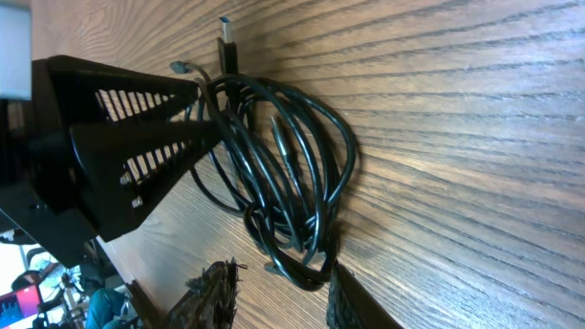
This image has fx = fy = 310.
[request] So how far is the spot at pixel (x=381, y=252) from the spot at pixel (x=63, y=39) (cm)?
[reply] Approx. 81.2 cm
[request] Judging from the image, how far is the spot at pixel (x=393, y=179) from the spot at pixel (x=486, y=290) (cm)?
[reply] Approx. 6.0 cm
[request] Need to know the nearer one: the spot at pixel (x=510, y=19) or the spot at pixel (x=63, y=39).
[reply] The spot at pixel (x=510, y=19)
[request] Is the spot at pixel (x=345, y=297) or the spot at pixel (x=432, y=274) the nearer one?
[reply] The spot at pixel (x=345, y=297)
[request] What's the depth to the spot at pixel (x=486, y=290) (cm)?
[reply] Approx. 13.2 cm
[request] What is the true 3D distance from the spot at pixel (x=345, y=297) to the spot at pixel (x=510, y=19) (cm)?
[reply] Approx. 11.0 cm
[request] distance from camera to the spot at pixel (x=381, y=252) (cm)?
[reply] Approx. 16.7 cm
